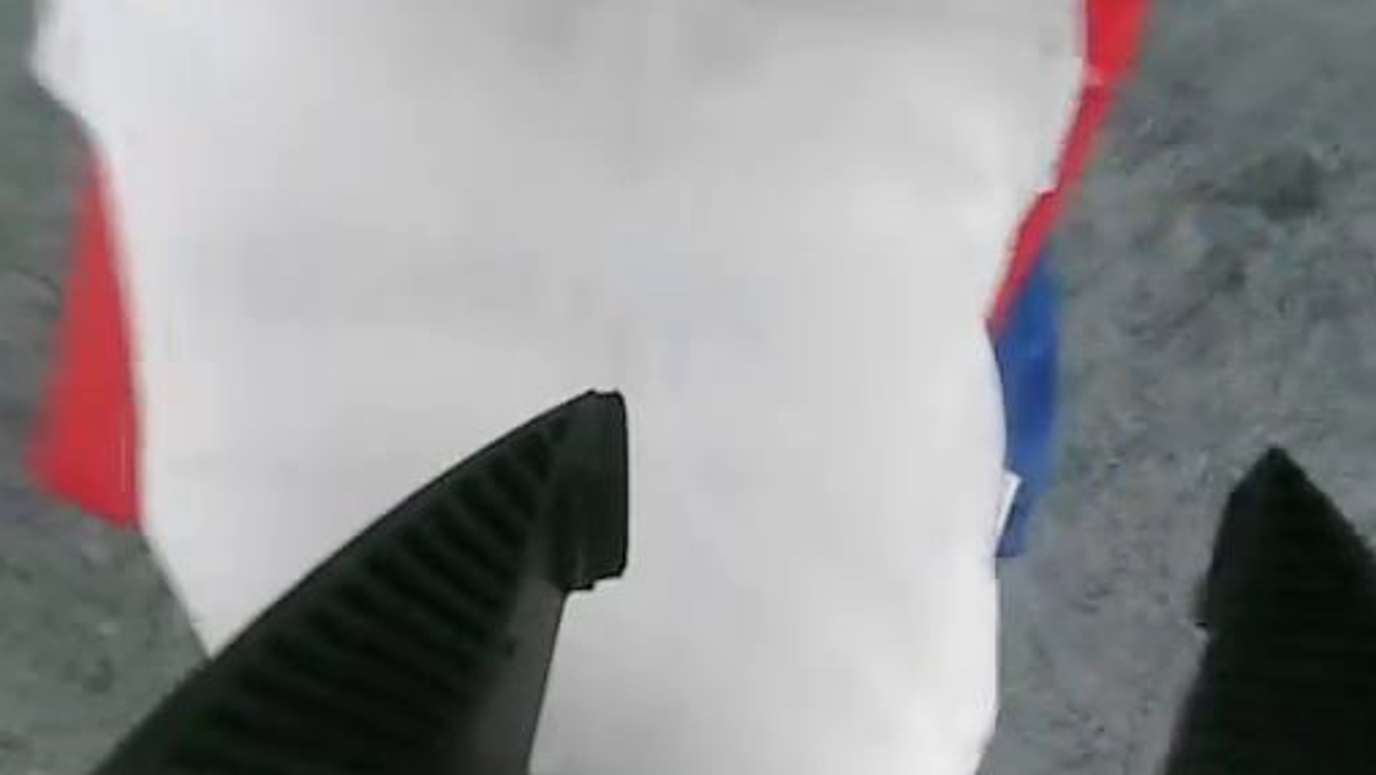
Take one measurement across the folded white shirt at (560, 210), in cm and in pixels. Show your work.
Physical span ~ 14.7 cm
Opposite edges: (110, 210), (1051, 210)
Span in the image = 1051 - 110 = 941 px
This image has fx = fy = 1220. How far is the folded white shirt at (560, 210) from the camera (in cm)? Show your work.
Distance from the camera = focal length * physical span / span in the image = 1220 * 14.7 / 941 = 19.1 cm
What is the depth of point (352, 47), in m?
0.182
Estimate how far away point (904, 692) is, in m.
0.180
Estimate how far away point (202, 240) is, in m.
0.190
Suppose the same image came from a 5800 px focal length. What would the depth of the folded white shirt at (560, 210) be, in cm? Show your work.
Distance from the camera = focal length * physical span / span in the image = 5800 * 14.7 / 941 = 90.6 cm
